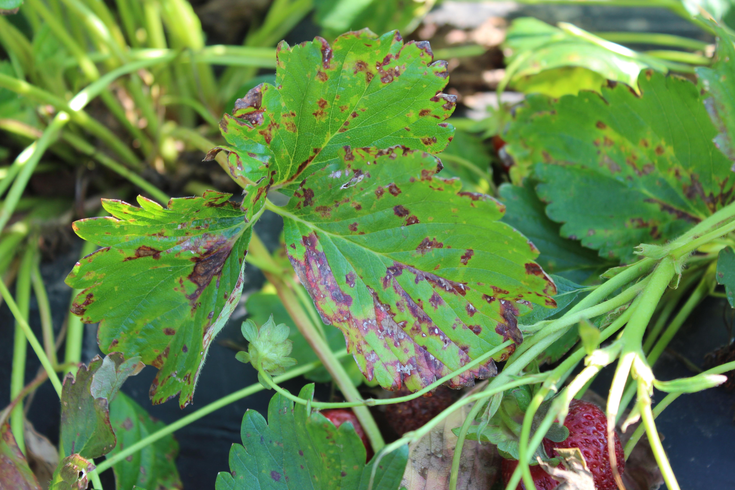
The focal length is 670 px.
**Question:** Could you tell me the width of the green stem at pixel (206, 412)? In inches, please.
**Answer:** 0.1 inches

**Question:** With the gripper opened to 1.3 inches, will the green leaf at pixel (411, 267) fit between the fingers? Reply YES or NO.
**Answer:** NO

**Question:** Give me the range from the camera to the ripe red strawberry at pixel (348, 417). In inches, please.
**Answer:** 8.6 inches

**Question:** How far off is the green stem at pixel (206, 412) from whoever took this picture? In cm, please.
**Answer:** 21.6 centimeters

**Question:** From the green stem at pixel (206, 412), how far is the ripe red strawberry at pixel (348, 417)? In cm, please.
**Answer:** 4.6 centimeters

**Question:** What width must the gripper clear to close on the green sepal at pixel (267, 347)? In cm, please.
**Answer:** 1.6 centimeters

